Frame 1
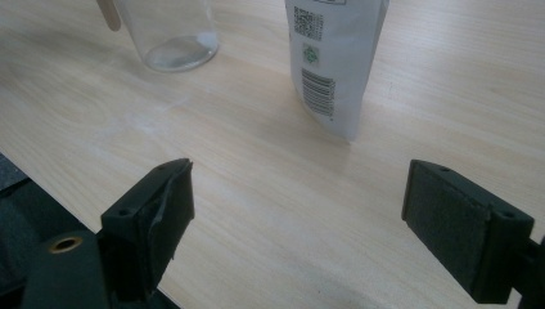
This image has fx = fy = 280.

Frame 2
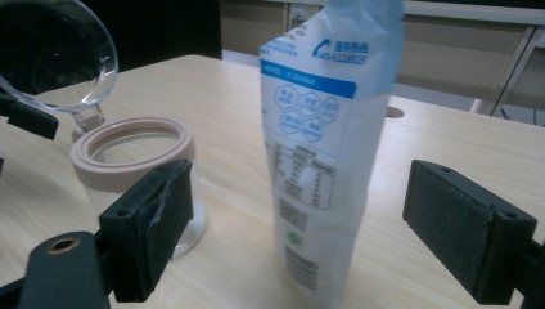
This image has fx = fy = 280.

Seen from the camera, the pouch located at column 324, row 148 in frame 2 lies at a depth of 13.6 cm.
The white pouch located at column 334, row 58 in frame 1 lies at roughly 15.8 cm from the camera.
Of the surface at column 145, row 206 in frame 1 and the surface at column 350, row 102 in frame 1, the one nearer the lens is the surface at column 145, row 206 in frame 1.
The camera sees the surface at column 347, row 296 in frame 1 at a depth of 13.4 cm.
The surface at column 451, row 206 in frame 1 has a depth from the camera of 7.6 cm.
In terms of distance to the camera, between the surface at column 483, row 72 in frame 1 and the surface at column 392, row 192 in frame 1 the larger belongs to the surface at column 483, row 72 in frame 1.
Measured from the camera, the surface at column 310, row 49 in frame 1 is 16.4 cm away.
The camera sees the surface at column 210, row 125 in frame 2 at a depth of 41.2 cm.
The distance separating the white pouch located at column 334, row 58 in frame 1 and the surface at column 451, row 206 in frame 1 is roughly 10.7 cm.
